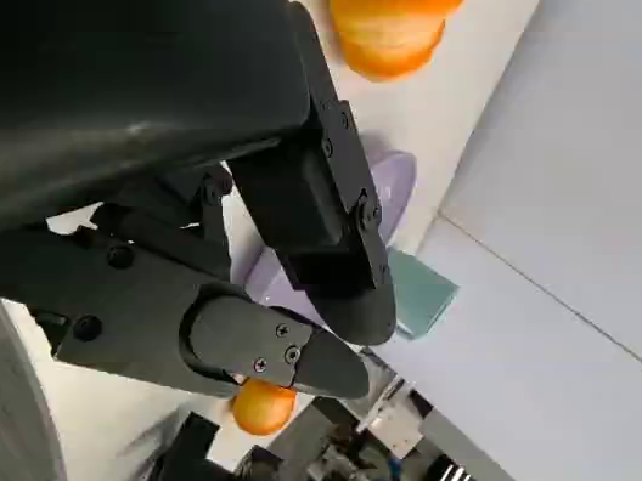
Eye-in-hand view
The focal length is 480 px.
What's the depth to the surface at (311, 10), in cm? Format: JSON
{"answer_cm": 21.8}

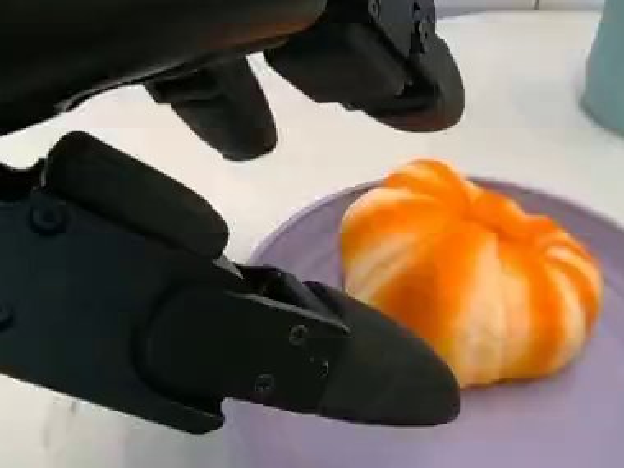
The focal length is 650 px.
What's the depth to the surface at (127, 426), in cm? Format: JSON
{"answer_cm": 24.7}

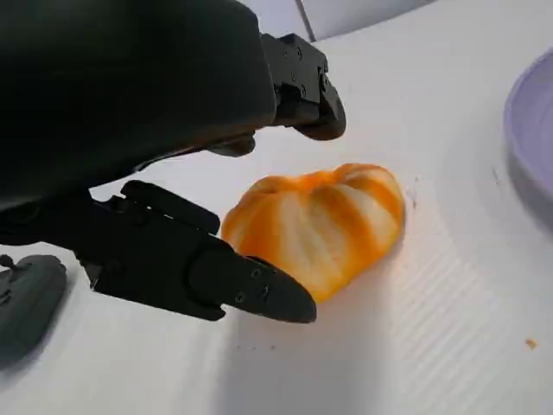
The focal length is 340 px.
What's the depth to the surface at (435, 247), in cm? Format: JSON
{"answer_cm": 18.4}

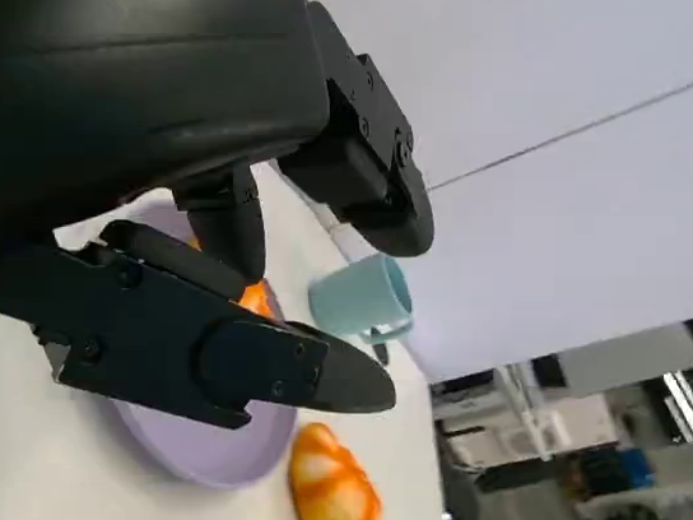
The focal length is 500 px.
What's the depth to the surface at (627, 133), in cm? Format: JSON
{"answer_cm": 58.6}

